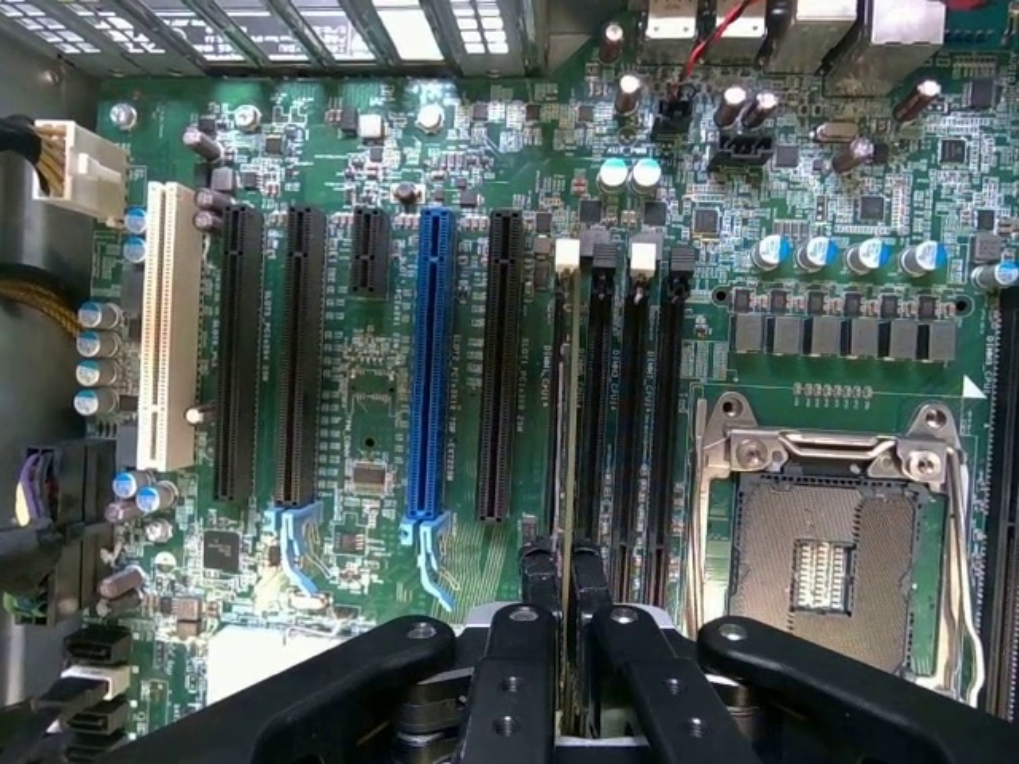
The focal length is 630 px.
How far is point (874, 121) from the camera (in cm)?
17.6
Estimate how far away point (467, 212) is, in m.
0.189
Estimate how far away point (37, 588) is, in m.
0.171
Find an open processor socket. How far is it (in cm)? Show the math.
Pixel: (827, 556)
Edge pixels: (689, 539), (969, 554)
Size in pixels = sqrt((969 - 689)^2 + (554 - 539)^2) = 280 px
Real size ≈ 7.5 cm
Depth = focal length * real size / size in pixels = 630 * 7.5 / 280 = 16.9 cm
